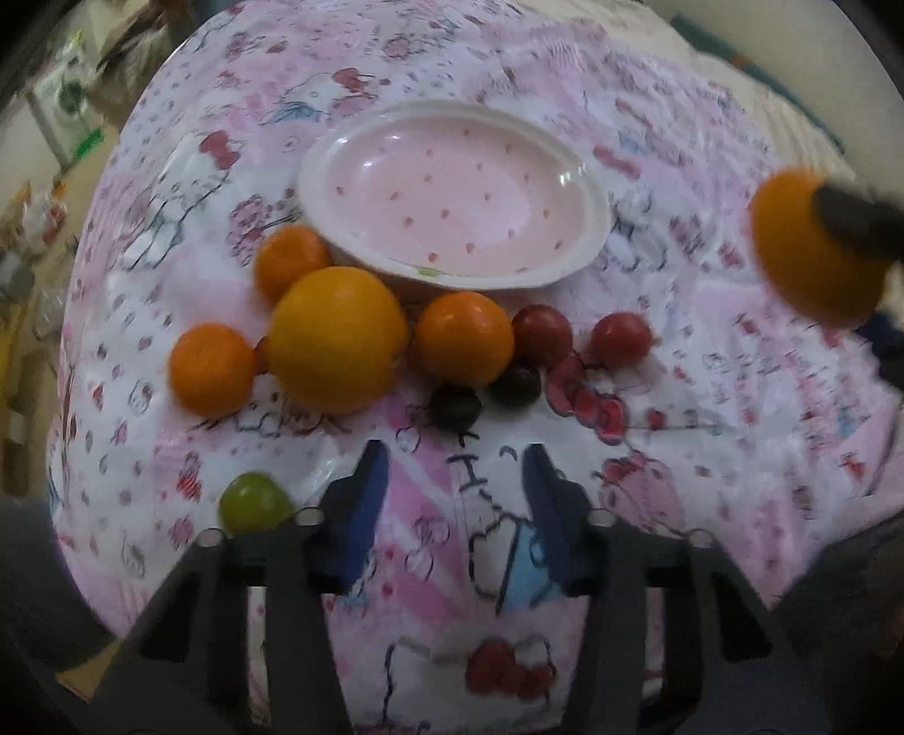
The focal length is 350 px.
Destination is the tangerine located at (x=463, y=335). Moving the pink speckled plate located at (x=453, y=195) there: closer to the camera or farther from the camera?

Closer.

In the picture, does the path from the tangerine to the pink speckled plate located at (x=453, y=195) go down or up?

Up.

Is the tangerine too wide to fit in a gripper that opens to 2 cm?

Yes.

